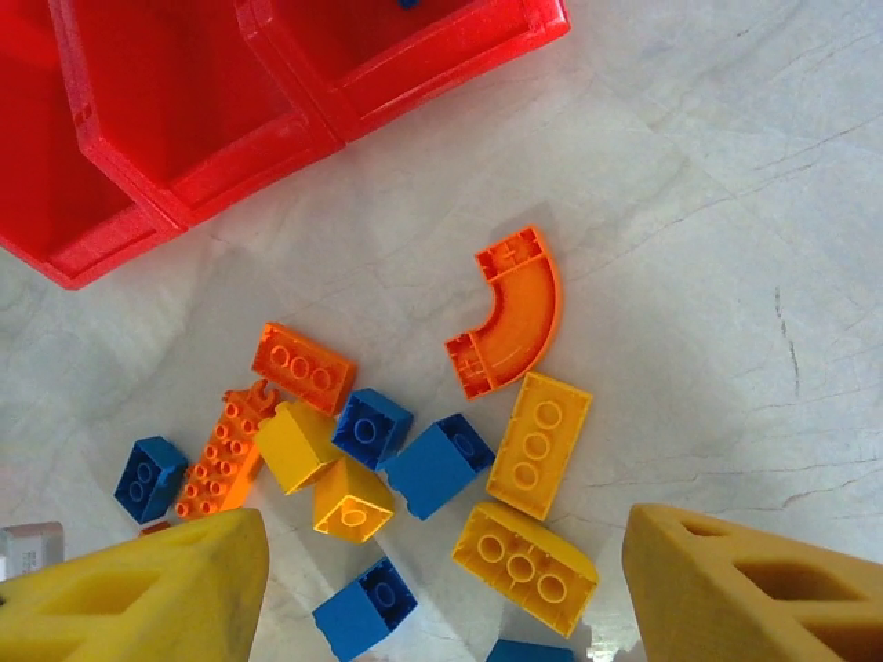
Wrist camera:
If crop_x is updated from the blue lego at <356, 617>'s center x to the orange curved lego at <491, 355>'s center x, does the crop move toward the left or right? right
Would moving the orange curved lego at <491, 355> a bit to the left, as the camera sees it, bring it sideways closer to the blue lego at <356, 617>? yes
